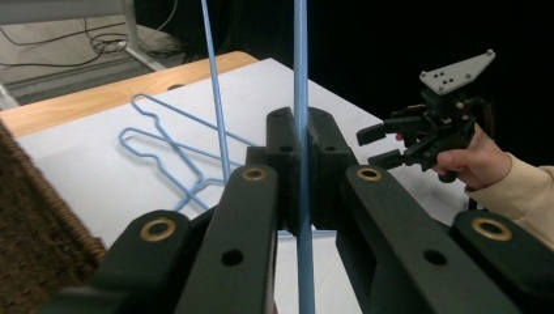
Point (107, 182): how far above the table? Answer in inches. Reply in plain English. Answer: Measured up from the table, point (107, 182) is at 0.0 inches.
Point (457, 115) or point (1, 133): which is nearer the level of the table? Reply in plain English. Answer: The one that's lower is point (1, 133).
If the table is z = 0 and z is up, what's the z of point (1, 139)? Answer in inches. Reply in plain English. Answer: Measured up from the table, point (1, 139) is at 4.2 inches.
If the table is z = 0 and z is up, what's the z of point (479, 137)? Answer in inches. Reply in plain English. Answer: Measured up from the table, point (479, 137) is at 4.7 inches.
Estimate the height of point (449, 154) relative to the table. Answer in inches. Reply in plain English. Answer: Relative to the table, the height of point (449, 154) is 4.1 inches.
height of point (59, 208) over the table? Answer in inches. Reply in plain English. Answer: Relative to the table, the height of point (59, 208) is 4.3 inches.
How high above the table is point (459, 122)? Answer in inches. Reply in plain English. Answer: Point (459, 122) is 5.4 inches above the table.
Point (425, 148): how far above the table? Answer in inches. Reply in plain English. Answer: Relative to the table, the height of point (425, 148) is 4.0 inches.
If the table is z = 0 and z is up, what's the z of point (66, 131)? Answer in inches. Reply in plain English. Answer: Relative to the table, the height of point (66, 131) is 0.0 inches.
